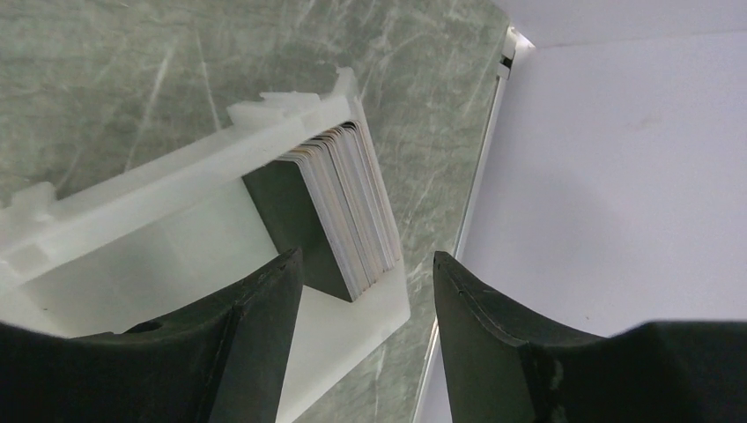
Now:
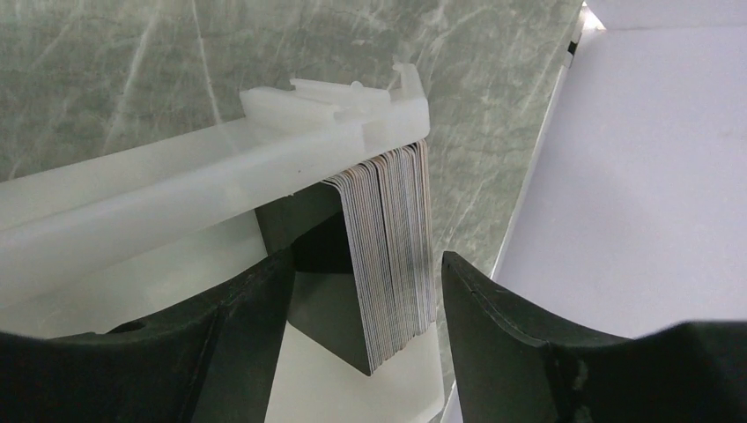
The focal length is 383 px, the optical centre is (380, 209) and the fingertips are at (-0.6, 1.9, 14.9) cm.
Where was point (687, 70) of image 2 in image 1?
[598, 78]
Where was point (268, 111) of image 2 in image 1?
[247, 118]
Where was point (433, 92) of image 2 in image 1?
[384, 100]
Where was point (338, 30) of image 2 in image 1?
[304, 54]
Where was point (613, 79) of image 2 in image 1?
[544, 87]
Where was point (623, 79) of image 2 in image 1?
[551, 87]
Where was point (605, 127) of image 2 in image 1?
[540, 127]
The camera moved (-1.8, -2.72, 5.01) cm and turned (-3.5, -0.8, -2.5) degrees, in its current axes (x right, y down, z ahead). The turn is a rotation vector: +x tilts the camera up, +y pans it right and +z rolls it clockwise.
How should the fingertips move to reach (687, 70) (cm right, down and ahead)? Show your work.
Same point in image 1: (598, 78)
Lens distortion: small
Without the rotation = (598, 78) rotated by (3.5, 0.8, 2.5) degrees = (616, 60)
Disparity in x = 616 - 687 = -71 px
Pixels from centre = 616 - 380 = 236 px
Depth = (focal length * move right - pixels from centre * move ahead) / disparity = (383 * (-1.8) - 236 * 5.01) / (-71) = (-689.4 - 1182.36) / (-71) = -1871.76 / (-71) = 26.4 cm
Right of the camera: about 21.5 cm
Down from the camera: about -9.7 cm
From the fingertips = (right, down, depth) - fingertips = (21.5, -9.7, 26.4) - (-0.6, 1.9, 14.9) = (22.1, -11.6, 11.5) cm
Between the fingers? no
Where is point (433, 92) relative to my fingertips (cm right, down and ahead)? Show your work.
Same point in image 1: (384, 100)
Lens distortion: small
Without the rotation = (384, 100) rotated by (3.5, 0.8, 2.5) degrees = (395, 75)
Disparity in x = 395 - 433 = -38 px
Pixels from centre = 395 - 380 = 15 px
Depth = (focal length * move right - pixels from centre * move ahead) / disparity = (383 * (-1.8) - 15 * 5.01) / (-38) = (-689.4 - 75.15) / (-38) = -764.55 / (-38) = 20.1 cm
Right of the camera = (x - centre x) * depth / focal length = (433 - 380) * 20.1 / 383 = 2.8 cm
Down from the camera = (y - centre y) * depth / focal length = (92 - 209) * 20.1 / 383 = -6.1 cm
From the fingertips = (right, down, depth) - fingertips = (2.8, -6.1, 20.1) - (-0.6, 1.9, 14.9) = (3.4, -8.0, 5.2) cm
Between the fingers? no
